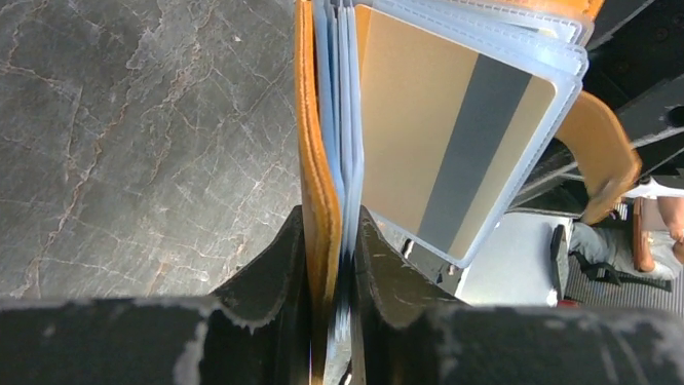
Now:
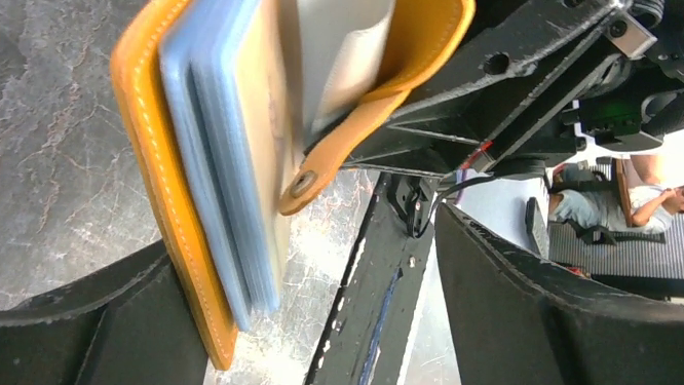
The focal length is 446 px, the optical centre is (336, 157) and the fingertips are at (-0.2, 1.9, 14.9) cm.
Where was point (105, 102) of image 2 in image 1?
[219, 66]
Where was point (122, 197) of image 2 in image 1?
[221, 162]
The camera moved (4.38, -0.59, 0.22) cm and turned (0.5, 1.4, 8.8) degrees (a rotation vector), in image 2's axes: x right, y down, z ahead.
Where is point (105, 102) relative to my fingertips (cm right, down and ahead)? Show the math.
Match in image 1: (219, 66)
Lens distortion: small
Without the rotation = (219, 66) rotated by (-0.5, -1.4, -8.8) degrees = (195, 89)
Parallax in x = 195 − 105 = 90 px
Pixels from centre = 195 − 336 = -141 px
Depth = (focal length × move right − pixels from centre × move ahead) ÷ parallax = (446 × 4.38 − (-141) × 0.22) ÷ 90 = (1953.48 − (-31.02)) ÷ 90 = 1984.5 ÷ 90 = 22.1 cm
Right of the camera = (x − centre x) × depth ÷ focal length = (105 − 336) × 22.1 ÷ 446 = -11.4 cm
Down from the camera = (y − centre y) × depth ÷ focal length = (102 − 157) × 22.1 ÷ 446 = -2.7 cm
From the fingertips = (right, down, depth) − fingertips = (-11.4, -2.7, 22.1) − (-0.2, 1.9, 14.9) = (-11.2, -4.6, 7.2) cm
Would closing now pinch that exact spot? no
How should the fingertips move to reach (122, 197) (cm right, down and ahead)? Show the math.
Match in image 1: (221, 162)
Lens distortion: small
Without the rotation = (221, 162) rotated by (-0.5, -1.4, -8.8) degrees = (212, 184)
Parallax in x = 212 − 122 = 90 px
Pixels from centre = 212 − 336 = -124 px
Depth = (focal length × move right − pixels from centre × move ahead) ÷ parallax = (446 × 4.38 − (-124) × 0.22) ÷ 90 = (1953.48 − (-27.28)) ÷ 90 = 1980.76 ÷ 90 = 22.0 cm
Right of the camera = (x − centre x) × depth ÷ focal length = (122 − 336) × 22.0 ÷ 446 = -10.6 cm
Down from the camera = (y − centre y) × depth ÷ focal length = (197 − 157) × 22.0 ÷ 446 = 2.0 cm
From the fingertips = (right, down, depth) − fingertips = (-10.6, 2.0, 22.0) − (-0.2, 1.9, 14.9) = (-10.4, 0.1, 7.1) cm
Would closing now pinch that exact spot? no
